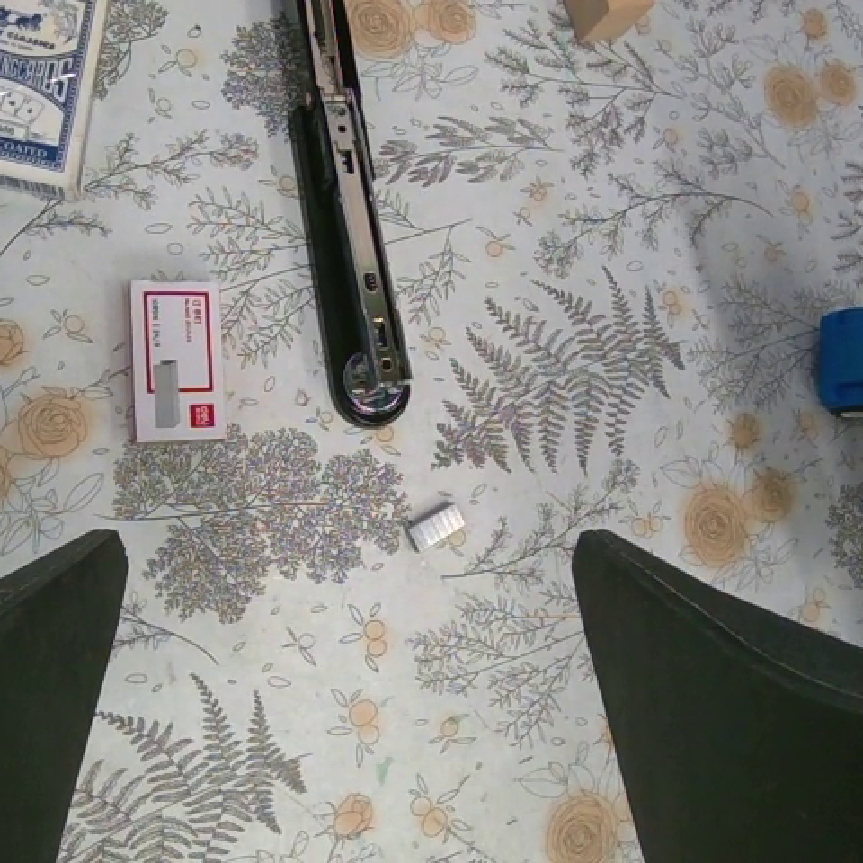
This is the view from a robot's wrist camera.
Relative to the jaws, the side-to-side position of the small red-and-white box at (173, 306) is 7.8 centimetres left.
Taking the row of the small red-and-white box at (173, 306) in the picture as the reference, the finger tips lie below it.
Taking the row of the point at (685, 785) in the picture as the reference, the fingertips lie above it.
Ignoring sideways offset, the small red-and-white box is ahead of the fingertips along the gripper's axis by 16.9 centimetres.
